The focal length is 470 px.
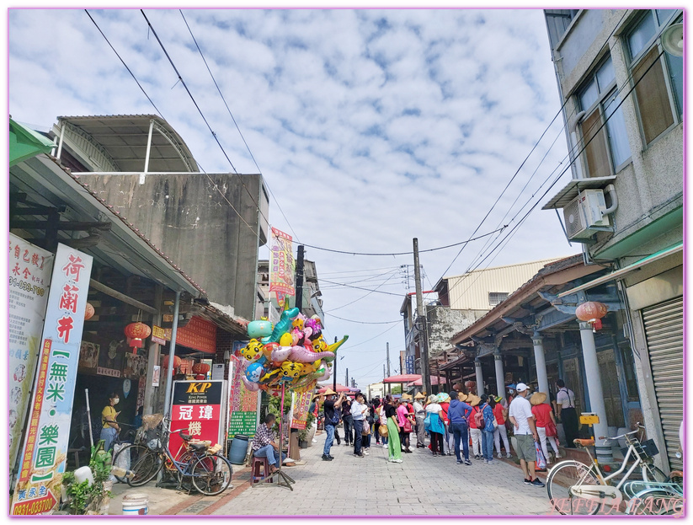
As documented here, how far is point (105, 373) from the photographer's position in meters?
11.3

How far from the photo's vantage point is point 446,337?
3241 cm

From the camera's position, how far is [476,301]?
33.8 meters

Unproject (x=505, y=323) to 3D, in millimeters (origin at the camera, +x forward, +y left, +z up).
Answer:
(14977, -5053, -1925)

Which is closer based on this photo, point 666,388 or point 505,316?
point 666,388

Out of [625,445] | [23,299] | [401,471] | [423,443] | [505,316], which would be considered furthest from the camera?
[423,443]

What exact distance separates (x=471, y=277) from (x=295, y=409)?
2363cm

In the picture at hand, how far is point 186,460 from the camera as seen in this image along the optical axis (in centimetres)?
849

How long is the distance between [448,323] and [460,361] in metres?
10.4

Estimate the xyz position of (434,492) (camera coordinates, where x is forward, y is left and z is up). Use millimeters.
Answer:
(7758, -1440, -3781)

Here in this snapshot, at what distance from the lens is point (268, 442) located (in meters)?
8.84

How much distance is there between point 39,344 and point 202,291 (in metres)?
4.86

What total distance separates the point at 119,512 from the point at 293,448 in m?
6.28

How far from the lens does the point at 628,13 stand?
313 inches

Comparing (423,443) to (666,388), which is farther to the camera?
(423,443)

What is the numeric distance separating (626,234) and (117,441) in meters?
10.1

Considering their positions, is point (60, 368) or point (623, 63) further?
point (623, 63)

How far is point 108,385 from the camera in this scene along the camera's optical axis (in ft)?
39.8

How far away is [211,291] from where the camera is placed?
17656 mm

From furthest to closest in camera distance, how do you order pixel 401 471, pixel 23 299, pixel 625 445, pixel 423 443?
pixel 423 443 → pixel 401 471 → pixel 625 445 → pixel 23 299

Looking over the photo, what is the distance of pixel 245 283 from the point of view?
17.6m

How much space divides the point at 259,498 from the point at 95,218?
495cm

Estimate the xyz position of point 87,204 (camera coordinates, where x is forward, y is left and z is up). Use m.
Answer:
(6.15, 3.37, 0.76)
